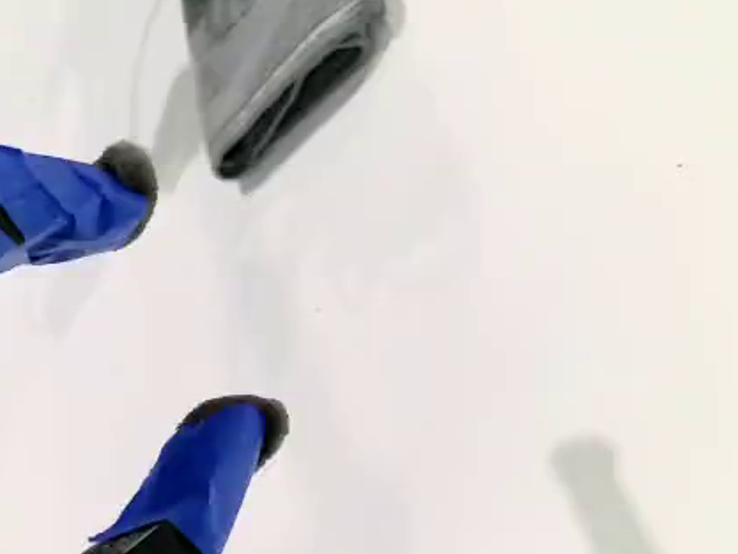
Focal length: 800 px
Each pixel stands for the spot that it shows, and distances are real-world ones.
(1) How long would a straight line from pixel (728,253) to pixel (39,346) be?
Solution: Roughly 47.3 centimeters in a straight line.
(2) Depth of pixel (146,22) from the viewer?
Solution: Maybe 49.5 centimeters.
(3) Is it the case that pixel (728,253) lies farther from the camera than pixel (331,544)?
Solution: no
